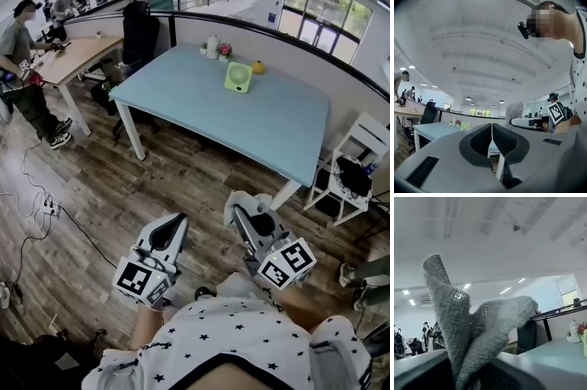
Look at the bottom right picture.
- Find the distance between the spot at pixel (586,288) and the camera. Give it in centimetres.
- The spot at pixel (586,288) sits about 496.6 cm away.
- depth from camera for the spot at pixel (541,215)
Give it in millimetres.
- That's 3245 mm.
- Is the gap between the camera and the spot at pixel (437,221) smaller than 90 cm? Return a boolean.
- False
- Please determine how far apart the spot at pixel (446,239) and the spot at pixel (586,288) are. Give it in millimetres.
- Estimated: 5560 mm.
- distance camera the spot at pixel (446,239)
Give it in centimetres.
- 297.1 cm from the camera.
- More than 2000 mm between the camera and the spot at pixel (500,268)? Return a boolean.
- True
